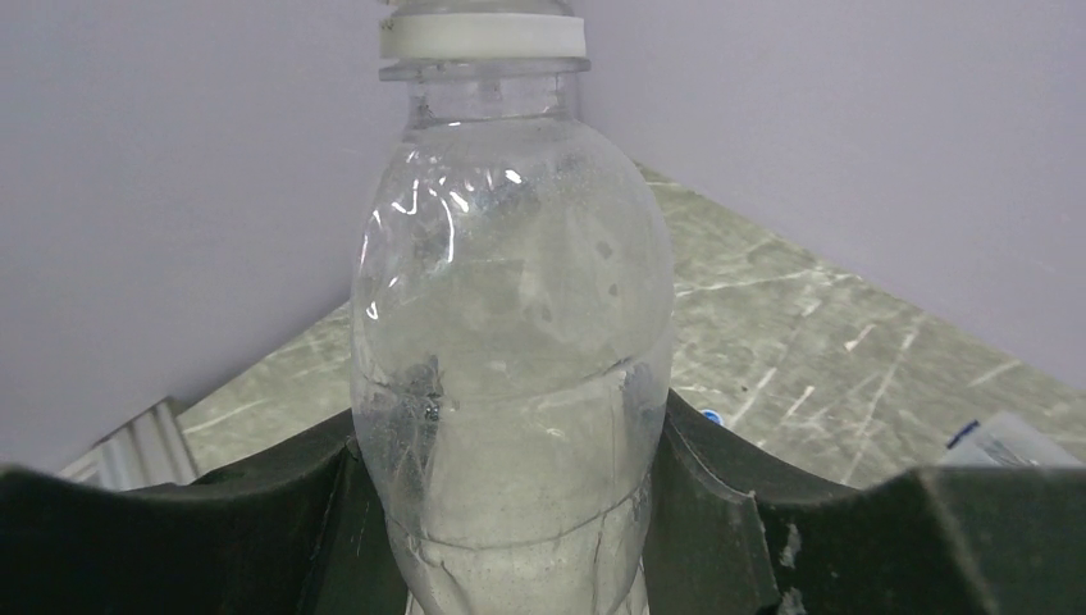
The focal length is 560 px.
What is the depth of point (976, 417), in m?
0.52
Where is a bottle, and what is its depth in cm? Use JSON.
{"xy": [510, 294], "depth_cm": 7.7}
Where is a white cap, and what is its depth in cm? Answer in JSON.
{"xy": [446, 35], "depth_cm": 7.5}
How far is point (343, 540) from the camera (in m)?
0.08
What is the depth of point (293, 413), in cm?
65.5
